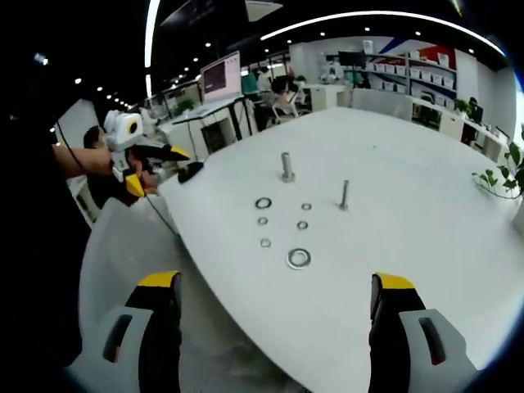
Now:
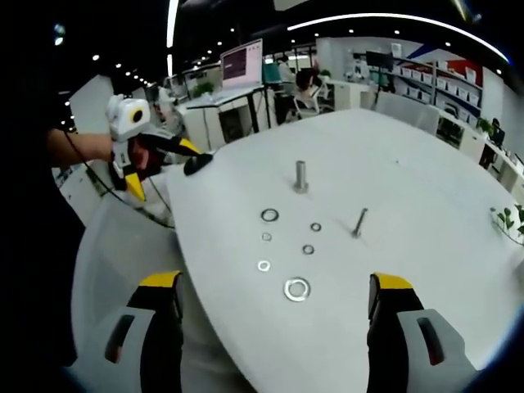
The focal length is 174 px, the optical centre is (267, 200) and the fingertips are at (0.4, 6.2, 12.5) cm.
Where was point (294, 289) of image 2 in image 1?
[295, 259]
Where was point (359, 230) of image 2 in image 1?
[346, 203]
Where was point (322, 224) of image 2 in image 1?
[311, 204]
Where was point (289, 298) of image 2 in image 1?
[291, 267]
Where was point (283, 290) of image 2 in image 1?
[285, 260]
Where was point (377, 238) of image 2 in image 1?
[363, 209]
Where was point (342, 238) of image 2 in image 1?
[331, 213]
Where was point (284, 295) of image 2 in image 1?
[287, 265]
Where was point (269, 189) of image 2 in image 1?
[260, 183]
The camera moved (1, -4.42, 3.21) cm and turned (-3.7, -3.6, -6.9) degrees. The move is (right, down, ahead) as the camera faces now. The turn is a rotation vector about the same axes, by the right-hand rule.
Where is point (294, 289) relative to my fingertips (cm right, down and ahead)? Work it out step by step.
Match in image 1: (295, 259)
Lens distortion: too large to triangulate
Depth by eye ≈ 21.1 cm
Right of the camera ≈ 3.6 cm
Down from the camera ≈ 12.0 cm
From the fingertips = (right, down, depth) - fingertips = (3.6, 12.0, 21.1) - (0.4, 6.2, 12.5) = (3.2, 5.8, 8.6) cm
If I closed now, would that point be between the fingertips? no
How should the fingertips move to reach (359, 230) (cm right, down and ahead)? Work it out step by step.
Match in image 1: (346, 203)
Lens distortion: too large to triangulate
Depth by eye ≈ 24.6 cm
Right of the camera ≈ 14.6 cm
Down from the camera ≈ 4.8 cm
From the fingertips = (right, down, depth) - fingertips = (14.6, 4.8, 24.6) - (0.4, 6.2, 12.5) = (14.2, -1.4, 12.1) cm
If I closed now, would that point be between the fingertips? no
